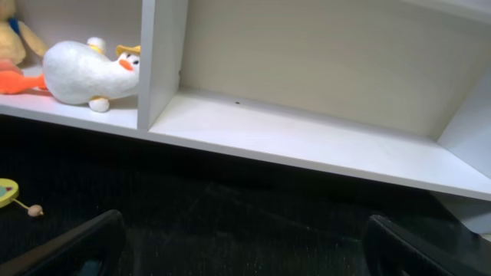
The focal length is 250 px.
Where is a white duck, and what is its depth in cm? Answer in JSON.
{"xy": [84, 73], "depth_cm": 28.9}
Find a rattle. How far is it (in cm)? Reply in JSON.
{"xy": [11, 191], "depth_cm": 27.4}
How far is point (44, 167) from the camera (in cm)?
34.9
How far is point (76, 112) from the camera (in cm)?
29.6
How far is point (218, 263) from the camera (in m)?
0.269
